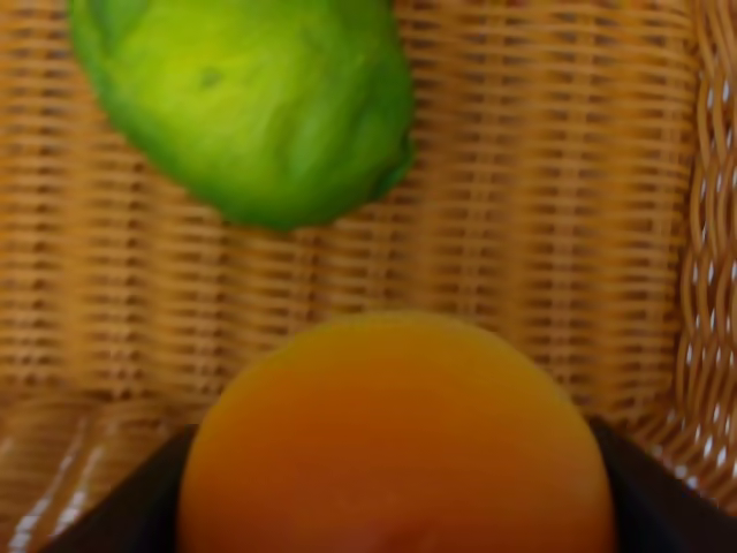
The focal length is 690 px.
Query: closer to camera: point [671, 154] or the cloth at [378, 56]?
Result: Not in view
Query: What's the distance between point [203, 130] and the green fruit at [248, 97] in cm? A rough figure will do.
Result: 1
